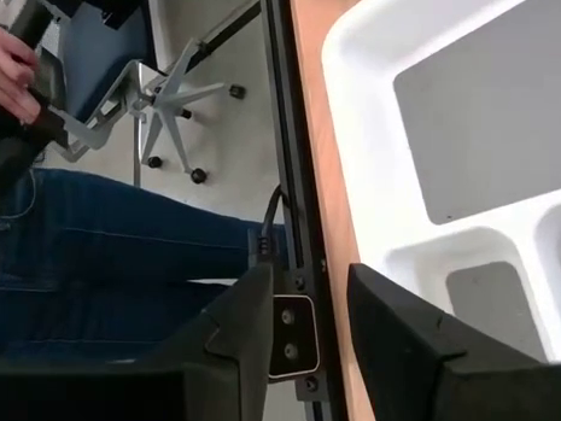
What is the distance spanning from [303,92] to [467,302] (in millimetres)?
180

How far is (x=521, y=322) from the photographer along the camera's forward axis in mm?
166

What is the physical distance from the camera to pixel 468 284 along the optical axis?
0.598 feet

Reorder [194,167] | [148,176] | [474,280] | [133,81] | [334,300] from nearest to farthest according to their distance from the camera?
[474,280] → [334,300] → [133,81] → [194,167] → [148,176]

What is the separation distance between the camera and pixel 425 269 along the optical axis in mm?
184

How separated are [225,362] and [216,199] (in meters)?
1.663

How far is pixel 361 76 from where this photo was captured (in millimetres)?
218

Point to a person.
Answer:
[13,237]

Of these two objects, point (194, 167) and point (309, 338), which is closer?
point (309, 338)

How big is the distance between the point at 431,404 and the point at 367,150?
0.481ft

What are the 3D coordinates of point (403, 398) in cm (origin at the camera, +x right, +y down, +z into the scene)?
(2.3, 3.5, 7.3)

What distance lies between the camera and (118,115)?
157.3 cm

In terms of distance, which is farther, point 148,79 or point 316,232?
point 148,79

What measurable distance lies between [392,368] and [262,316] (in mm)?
28

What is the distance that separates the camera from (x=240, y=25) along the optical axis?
1.790 metres

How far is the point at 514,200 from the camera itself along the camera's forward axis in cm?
17.7

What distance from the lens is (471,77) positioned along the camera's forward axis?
0.652 feet

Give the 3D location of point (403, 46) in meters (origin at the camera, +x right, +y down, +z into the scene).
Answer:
(0.068, -0.091, 0.218)
